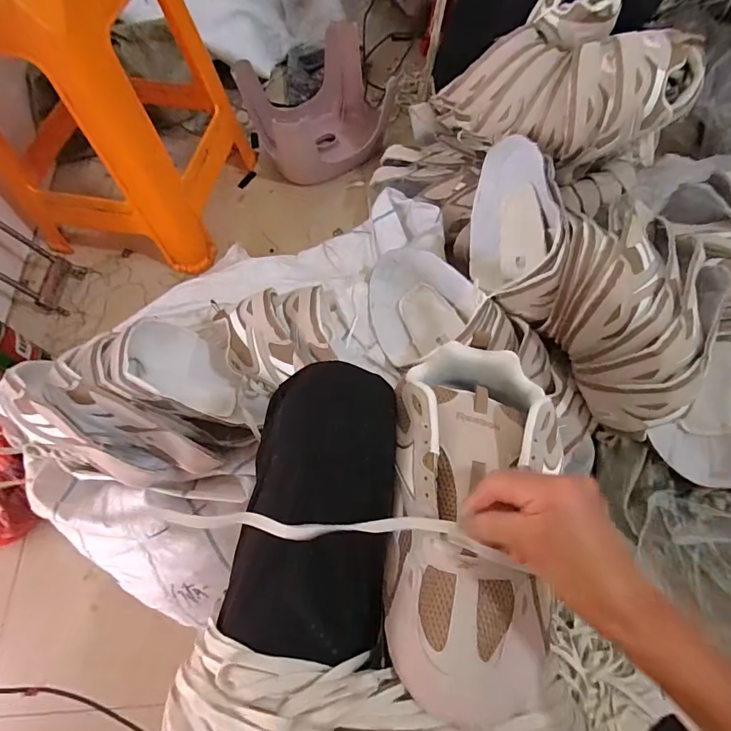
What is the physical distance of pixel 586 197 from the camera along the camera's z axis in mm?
738

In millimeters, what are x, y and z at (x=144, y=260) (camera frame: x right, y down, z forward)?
(-465, -220, 926)

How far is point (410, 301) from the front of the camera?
0.788 m

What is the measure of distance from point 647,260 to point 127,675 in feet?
3.093

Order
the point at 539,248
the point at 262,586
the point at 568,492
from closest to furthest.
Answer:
the point at 568,492, the point at 262,586, the point at 539,248

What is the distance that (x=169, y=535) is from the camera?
569 millimetres

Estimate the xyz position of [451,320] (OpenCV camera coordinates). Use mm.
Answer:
(145, -75, 743)

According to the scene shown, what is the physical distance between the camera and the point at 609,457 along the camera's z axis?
0.697m

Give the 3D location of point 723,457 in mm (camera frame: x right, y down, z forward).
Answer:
(526, 135, 647)

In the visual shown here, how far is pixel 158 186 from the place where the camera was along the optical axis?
2.482ft

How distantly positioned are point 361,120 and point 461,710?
3.694 ft

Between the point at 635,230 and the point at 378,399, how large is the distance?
0.469 m

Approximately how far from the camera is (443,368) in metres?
0.397

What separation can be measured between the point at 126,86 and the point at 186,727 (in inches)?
30.82

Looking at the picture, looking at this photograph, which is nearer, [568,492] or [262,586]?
[568,492]

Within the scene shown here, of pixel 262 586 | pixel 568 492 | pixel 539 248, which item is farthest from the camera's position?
pixel 539 248

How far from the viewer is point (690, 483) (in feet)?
2.133

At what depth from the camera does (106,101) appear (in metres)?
0.645

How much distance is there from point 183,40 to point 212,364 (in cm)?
58.3

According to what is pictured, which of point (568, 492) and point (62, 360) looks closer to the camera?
point (568, 492)

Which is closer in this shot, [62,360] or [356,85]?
[62,360]

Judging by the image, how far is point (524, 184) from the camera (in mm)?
687

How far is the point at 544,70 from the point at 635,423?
20.67 inches
